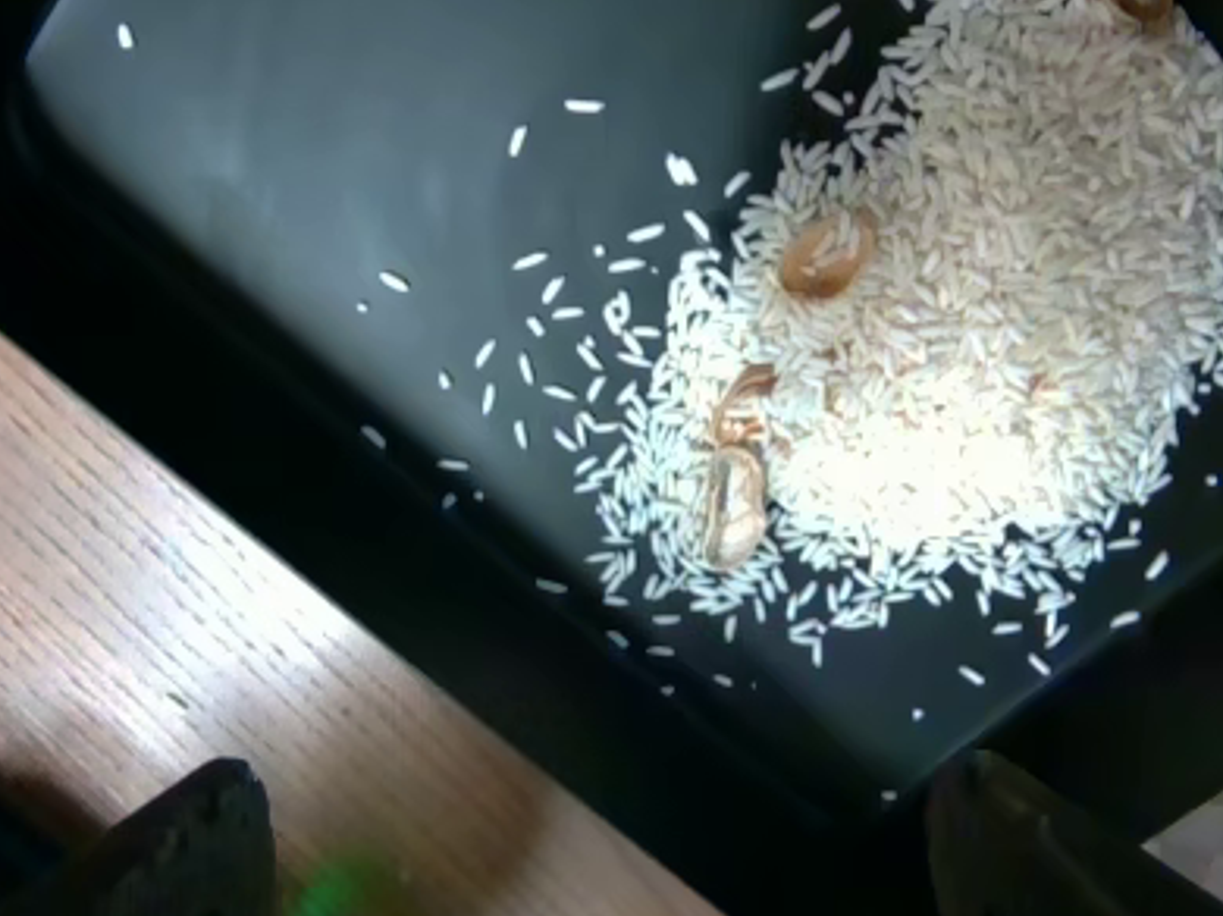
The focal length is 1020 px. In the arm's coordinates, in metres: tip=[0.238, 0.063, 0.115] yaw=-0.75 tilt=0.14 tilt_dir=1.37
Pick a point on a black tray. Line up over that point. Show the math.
Black tray: pixel (161, 199)
Going straight down, the gripper lands at: (631, 419)
Gap right in the picture ≈ -0.096 m
Gap up in the picture ≈ 0.043 m
Picture right, in the arm's axes = (cos(yaw), sin(yaw)) = (cos(-0.75), sin(-0.75)) = (0.732, -0.682)
Picture up, in the arm's axes = (-sin(yaw), cos(yaw)) = (0.682, 0.732)
Move = gap right × picture right + gap up × picture up = -0.096 × (0.732, -0.682) + 0.043 × (0.682, 0.732) = (-0.041, 0.097) m
Goal = tip + move = (0.238, 0.063) + (-0.041, 0.097) = (0.197, 0.160) m
Distance to move = √((-0.041)² + 0.097²) = 0.105 m
Lined up before the move (within 0.02 m)? 0.105 ≥ 0.02, so no
